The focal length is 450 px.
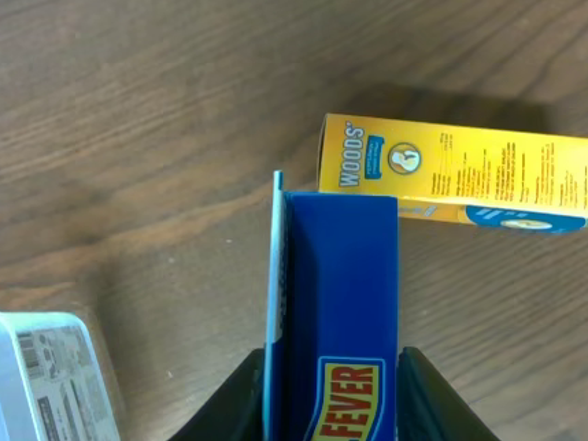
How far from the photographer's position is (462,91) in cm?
27.5

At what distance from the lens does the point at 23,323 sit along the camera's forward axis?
0.23 m

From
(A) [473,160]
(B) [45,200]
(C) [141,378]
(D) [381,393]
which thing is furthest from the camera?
(B) [45,200]

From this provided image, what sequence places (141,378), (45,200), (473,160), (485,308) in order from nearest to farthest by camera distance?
(473,160), (485,308), (141,378), (45,200)

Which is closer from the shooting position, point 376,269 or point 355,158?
point 376,269

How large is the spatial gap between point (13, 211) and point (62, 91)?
8.6 centimetres

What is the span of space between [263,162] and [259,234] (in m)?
0.05

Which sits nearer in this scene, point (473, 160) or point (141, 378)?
point (473, 160)

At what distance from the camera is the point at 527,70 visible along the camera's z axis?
0.27 m

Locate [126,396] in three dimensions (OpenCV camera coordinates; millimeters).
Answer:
(-99, 105, 274)

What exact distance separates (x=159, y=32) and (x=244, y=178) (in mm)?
122

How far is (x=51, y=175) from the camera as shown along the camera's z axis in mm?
305

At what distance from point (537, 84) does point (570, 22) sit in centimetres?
4.9

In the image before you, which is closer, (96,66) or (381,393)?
(381,393)

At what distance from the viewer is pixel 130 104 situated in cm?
30.5

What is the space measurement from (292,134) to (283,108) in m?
0.02

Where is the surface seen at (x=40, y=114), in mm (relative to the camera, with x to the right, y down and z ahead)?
(-169, -71, 314)

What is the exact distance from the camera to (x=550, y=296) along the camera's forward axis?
24.7 cm

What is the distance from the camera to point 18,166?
309 mm

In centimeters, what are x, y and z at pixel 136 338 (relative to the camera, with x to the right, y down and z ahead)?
(-9.5, 7.2, 27.9)

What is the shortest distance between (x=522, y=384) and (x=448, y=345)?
0.05 metres

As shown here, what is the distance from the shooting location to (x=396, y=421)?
0.273 ft

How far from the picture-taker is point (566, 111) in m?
0.26
